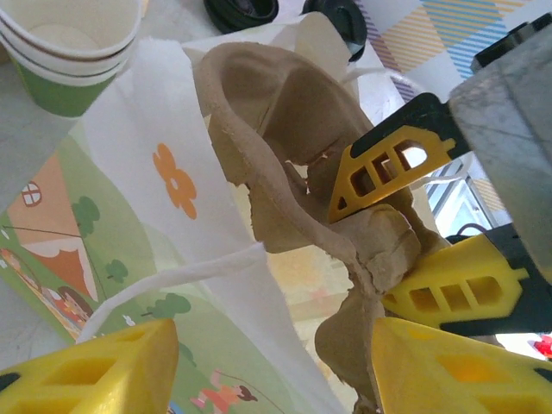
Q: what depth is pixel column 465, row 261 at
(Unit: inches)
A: roughly 4.9 inches
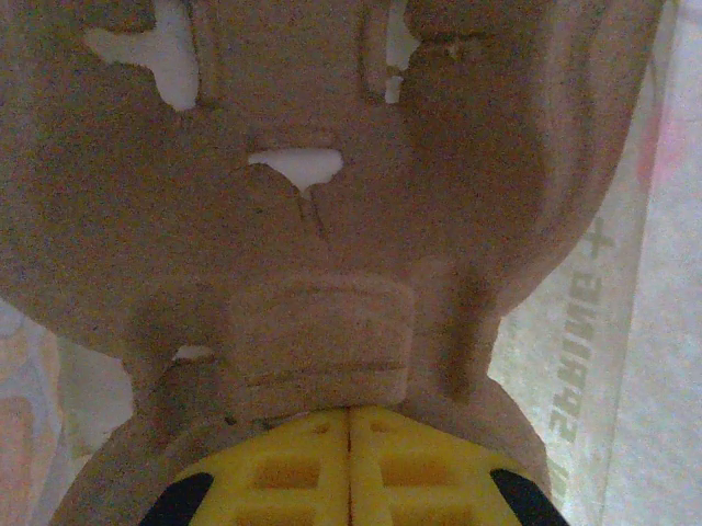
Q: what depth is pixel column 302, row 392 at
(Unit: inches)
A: roughly 3.2 inches
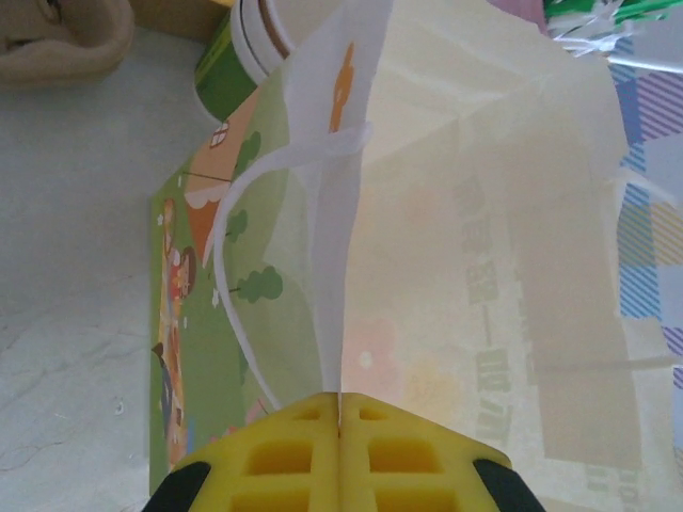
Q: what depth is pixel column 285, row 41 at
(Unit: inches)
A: roughly 8.9 inches
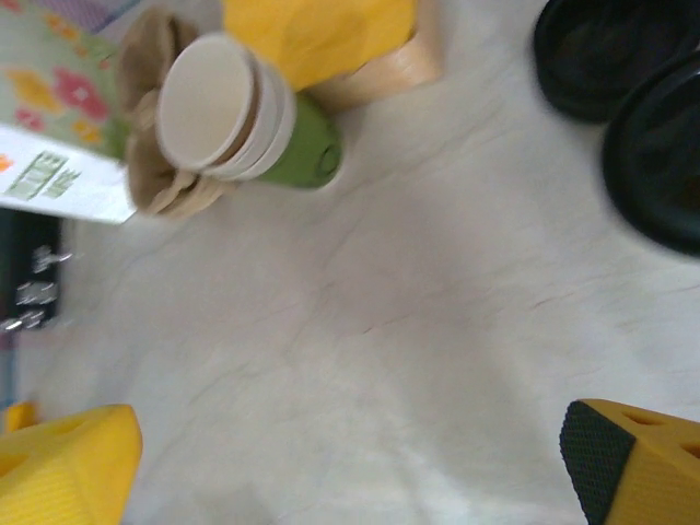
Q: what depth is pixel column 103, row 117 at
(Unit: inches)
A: roughly 18.6 inches
